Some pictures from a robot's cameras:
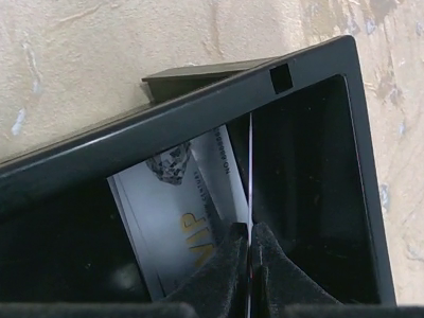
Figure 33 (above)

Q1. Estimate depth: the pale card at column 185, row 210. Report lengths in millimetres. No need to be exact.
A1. 177

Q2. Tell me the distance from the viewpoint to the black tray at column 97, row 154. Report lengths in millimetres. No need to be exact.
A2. 86

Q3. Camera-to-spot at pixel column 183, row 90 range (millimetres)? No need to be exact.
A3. 146

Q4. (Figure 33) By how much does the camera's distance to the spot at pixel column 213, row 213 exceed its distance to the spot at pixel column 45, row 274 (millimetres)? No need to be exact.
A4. 28

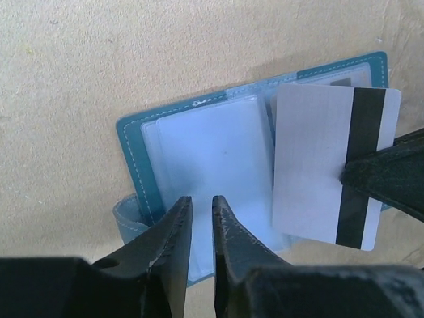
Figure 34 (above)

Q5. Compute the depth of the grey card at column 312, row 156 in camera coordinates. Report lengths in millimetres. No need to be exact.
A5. 157

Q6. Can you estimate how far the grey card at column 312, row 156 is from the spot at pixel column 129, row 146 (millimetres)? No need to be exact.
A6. 92

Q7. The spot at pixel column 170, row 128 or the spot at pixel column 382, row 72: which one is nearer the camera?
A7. spot at pixel column 170, row 128

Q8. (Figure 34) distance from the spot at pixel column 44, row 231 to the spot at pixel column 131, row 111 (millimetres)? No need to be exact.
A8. 75

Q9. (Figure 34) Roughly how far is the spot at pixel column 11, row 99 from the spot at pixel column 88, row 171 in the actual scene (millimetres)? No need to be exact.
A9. 47

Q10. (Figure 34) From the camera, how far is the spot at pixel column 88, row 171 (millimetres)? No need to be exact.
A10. 159

